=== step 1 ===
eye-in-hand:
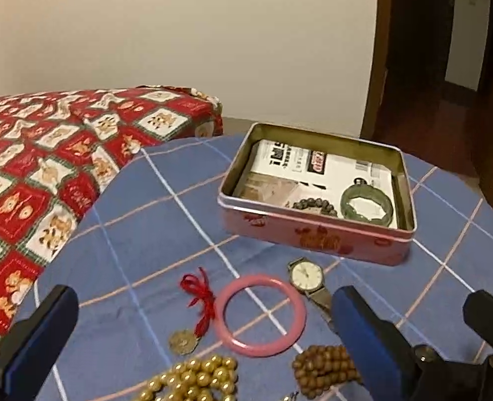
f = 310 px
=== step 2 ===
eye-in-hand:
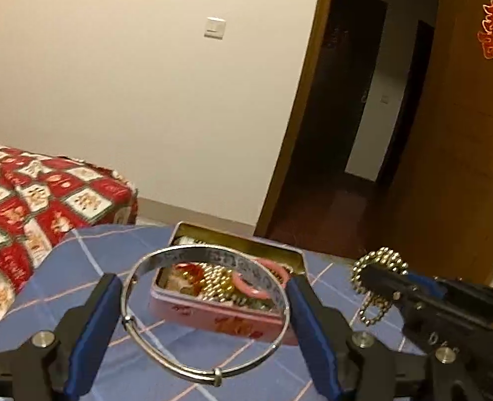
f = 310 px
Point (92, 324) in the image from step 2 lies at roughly 7.7 cm from the camera.
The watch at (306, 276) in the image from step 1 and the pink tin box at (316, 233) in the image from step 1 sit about 4.2 cm from each other.
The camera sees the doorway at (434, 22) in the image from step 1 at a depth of 204.3 cm.
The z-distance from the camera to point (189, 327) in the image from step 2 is 33.3 cm.
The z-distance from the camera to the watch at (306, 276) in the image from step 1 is 26.5 cm.
